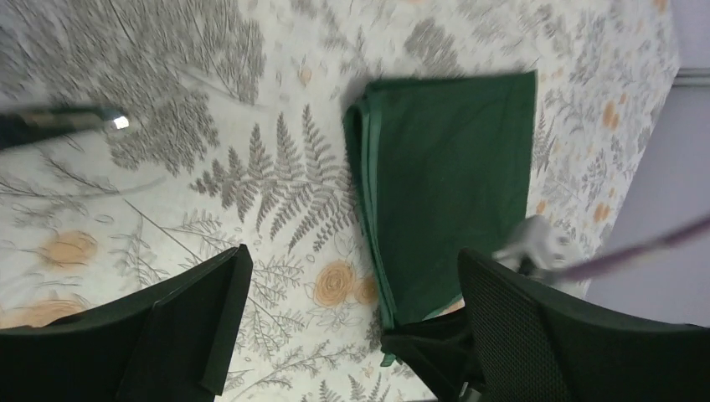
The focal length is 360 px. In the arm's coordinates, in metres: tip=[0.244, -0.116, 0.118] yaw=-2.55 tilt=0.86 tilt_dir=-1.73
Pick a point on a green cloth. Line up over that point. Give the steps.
Green cloth: at (439, 131)
Where the gripper would land: (250, 197)
Error right in the picture ≈ 0.174 m
Error up in the picture ≈ 0.033 m
Picture right, in the arm's axes = (cos(yaw), sin(yaw)) = (cos(-2.55), sin(-2.55)) = (-0.830, -0.558)
Picture up, in the arm's axes = (-sin(yaw), cos(yaw)) = (0.558, -0.830)
Move = error right × picture right + error up × picture up = 0.174 × (-0.830, -0.558) + 0.033 × (0.558, -0.830) = (-0.126, -0.124) m
Goal = tip + move = (0.244, -0.116) + (-0.126, -0.124) = (0.118, -0.240) m
Distance to move = √((-0.126)² + (-0.124)²) = 0.177 m
Lined up before moving (within 0.02 m)? 0.177 ≥ 0.02, so no
